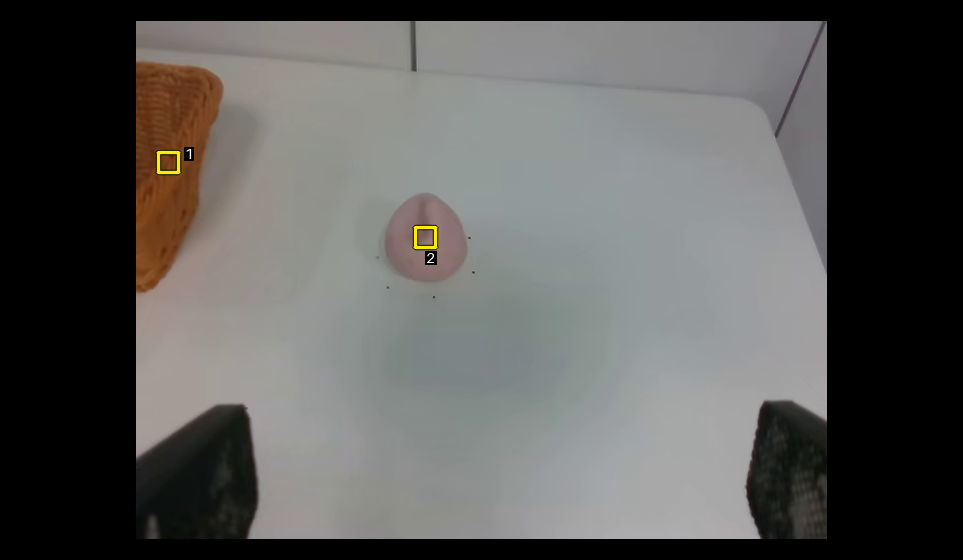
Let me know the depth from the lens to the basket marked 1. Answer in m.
Roughly 0.449 meters.
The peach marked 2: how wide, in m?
My estimate is 0.066 meters.
